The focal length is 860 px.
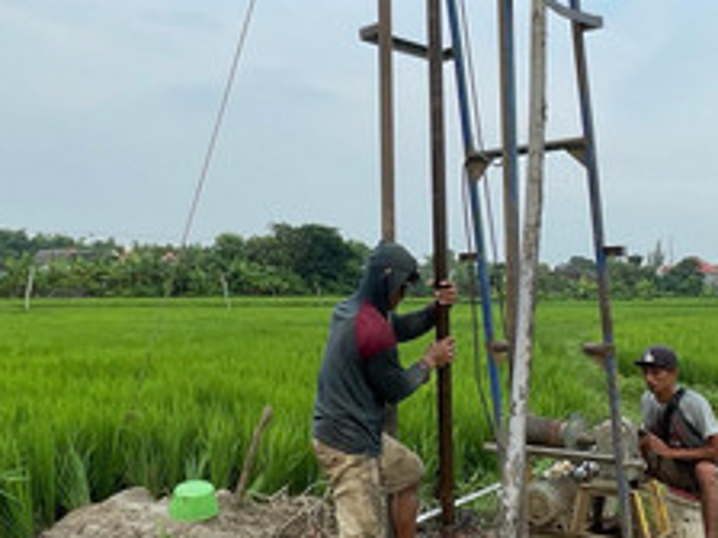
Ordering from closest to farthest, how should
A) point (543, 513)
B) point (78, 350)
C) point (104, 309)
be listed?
point (543, 513) < point (78, 350) < point (104, 309)

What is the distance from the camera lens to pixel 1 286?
38.9 meters

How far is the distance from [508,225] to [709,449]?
187cm

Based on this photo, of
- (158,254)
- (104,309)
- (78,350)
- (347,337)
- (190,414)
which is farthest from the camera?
(158,254)

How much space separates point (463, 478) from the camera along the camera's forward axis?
5.88m

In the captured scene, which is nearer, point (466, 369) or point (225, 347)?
point (466, 369)

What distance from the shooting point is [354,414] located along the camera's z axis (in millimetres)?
3213

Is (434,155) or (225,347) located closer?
(434,155)

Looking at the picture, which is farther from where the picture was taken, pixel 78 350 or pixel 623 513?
pixel 78 350

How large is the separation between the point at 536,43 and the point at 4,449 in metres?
3.84

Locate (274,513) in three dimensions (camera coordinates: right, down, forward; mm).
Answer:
(-473, 1422, 5064)

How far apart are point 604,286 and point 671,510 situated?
4.06 feet

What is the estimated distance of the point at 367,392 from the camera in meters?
3.24

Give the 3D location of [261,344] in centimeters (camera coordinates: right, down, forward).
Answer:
(-131, 104, 1211)

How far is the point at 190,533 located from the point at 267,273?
38034mm

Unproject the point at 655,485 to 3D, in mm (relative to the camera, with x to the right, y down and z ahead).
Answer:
(1399, 1012, 3966)

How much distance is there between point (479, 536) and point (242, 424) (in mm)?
2078

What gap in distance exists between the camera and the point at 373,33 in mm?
3462

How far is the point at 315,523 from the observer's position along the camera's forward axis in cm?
490

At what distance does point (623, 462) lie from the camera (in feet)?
11.2

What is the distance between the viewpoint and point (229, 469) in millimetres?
5527

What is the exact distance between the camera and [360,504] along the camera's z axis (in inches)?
126

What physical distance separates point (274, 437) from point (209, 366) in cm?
331
